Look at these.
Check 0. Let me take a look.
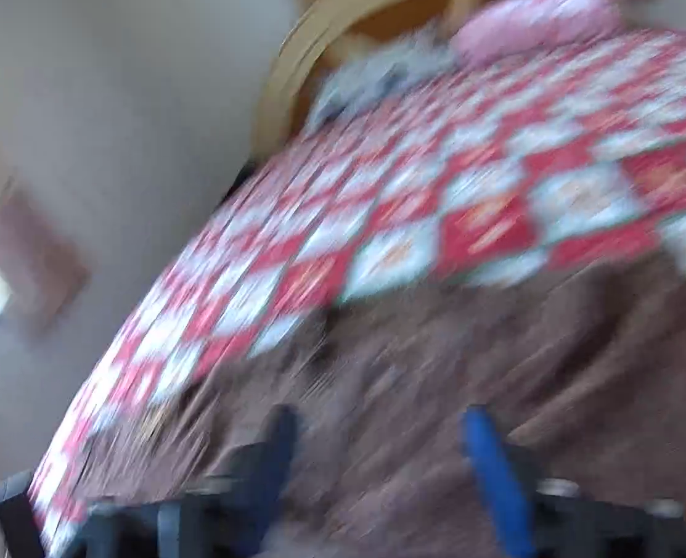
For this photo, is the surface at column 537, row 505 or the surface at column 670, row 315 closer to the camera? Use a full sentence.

Depth-wise, of the surface at column 537, row 505 and the surface at column 670, row 315, the nearer is the surface at column 537, row 505.

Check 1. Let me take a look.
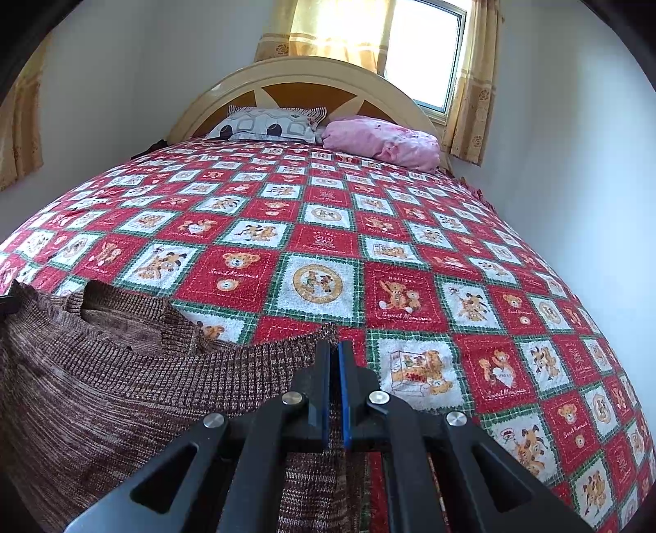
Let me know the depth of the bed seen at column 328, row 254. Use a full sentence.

From where the picture was taken, the bed seen at column 328, row 254 is about 31 centimetres away.

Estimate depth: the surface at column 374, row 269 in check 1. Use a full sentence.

The distance from the camera to the surface at column 374, row 269 in check 1 is 30 centimetres.

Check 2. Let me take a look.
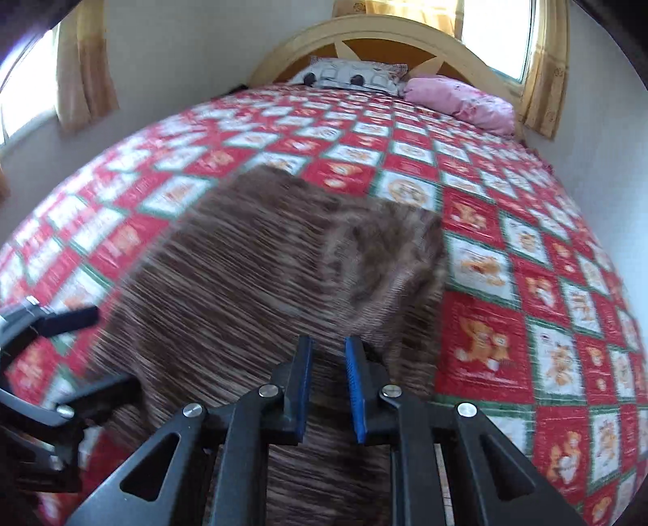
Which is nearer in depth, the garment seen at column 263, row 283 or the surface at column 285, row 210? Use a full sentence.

Looking at the garment seen at column 263, row 283 and the surface at column 285, row 210, the camera sits closer to the garment seen at column 263, row 283.

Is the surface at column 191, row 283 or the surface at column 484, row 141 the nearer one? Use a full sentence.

Comparing the surface at column 191, row 283 with the surface at column 484, row 141, the nearer to the camera is the surface at column 191, row 283.

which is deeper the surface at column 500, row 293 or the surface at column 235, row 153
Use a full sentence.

Ranking the surface at column 500, row 293 and the surface at column 235, row 153 by depth, the farther comes out as the surface at column 235, row 153.

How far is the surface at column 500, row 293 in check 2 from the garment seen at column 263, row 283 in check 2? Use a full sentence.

distance from the surface at column 500, row 293 in check 2 to the garment seen at column 263, row 283 in check 2 is roughly 21 centimetres

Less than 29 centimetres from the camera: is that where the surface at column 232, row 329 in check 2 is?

Yes

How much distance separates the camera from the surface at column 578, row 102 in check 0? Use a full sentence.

The image puts the surface at column 578, row 102 in check 0 at a depth of 44 centimetres.

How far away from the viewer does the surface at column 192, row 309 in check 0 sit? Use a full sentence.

Measured from the camera, the surface at column 192, row 309 in check 0 is 56 centimetres away.

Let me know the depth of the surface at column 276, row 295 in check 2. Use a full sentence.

The estimated depth of the surface at column 276, row 295 in check 2 from the camera is 13 centimetres.

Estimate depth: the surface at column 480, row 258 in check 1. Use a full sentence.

The camera sees the surface at column 480, row 258 in check 1 at a depth of 40 centimetres.

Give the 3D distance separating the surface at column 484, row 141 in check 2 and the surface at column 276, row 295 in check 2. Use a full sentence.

Going straight from the surface at column 484, row 141 in check 2 to the surface at column 276, row 295 in check 2 covers 89 centimetres.

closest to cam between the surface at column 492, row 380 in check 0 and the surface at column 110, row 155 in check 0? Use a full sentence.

Between the surface at column 492, row 380 in check 0 and the surface at column 110, row 155 in check 0, the one that comes first in depth is the surface at column 492, row 380 in check 0.

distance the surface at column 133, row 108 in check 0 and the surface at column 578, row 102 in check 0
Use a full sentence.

A string stretched from the surface at column 133, row 108 in check 0 to the surface at column 578, row 102 in check 0 would measure 218 centimetres.

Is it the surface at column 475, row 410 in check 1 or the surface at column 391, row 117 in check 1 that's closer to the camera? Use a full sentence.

Between the surface at column 475, row 410 in check 1 and the surface at column 391, row 117 in check 1, the one closer to the camera is the surface at column 475, row 410 in check 1.

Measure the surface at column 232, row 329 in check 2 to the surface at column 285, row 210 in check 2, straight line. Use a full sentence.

The real-world distance between the surface at column 232, row 329 in check 2 and the surface at column 285, row 210 in check 2 is approximately 9 centimetres.

